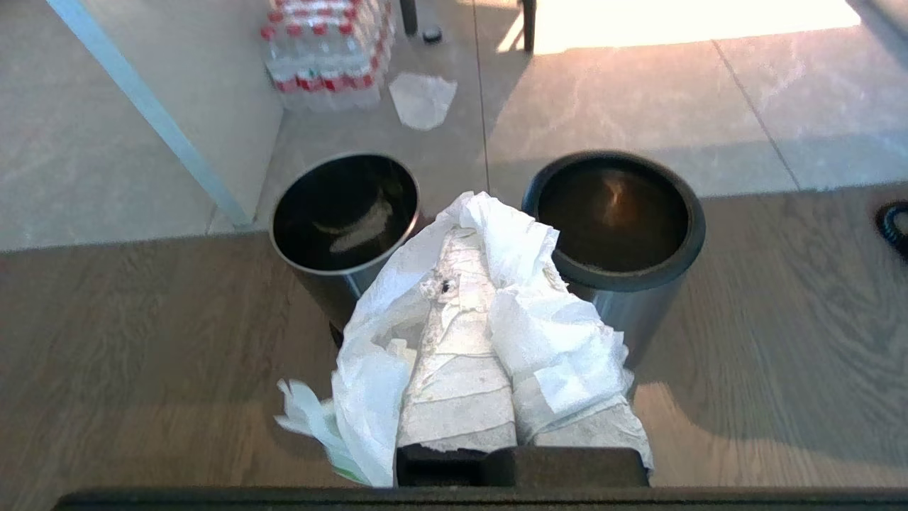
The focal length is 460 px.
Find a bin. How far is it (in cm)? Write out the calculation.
Pixel: (622, 208)
Edge pixels: (565, 156), (673, 296)
Size in the image = sqrt((673 - 565)^2 + (296 - 156)^2) = 177 px
Physical size: about 21.1 cm
Depth = focal length * physical size / size in the image = 460 * 21.1 / 177 = 54.8 cm
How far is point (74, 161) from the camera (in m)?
1.152
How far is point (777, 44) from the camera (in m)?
1.134
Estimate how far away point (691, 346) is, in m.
0.743
